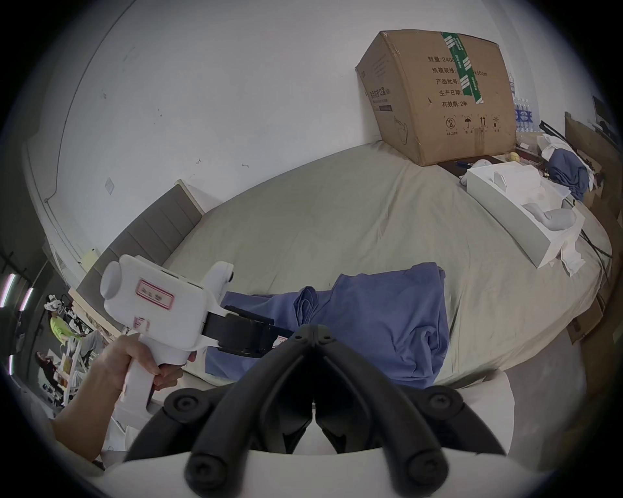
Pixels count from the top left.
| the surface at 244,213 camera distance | 85 cm |
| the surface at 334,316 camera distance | 24 cm |
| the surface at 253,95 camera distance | 86 cm |
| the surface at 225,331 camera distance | 16 cm |
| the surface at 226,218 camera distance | 95 cm |
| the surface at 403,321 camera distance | 18 cm |
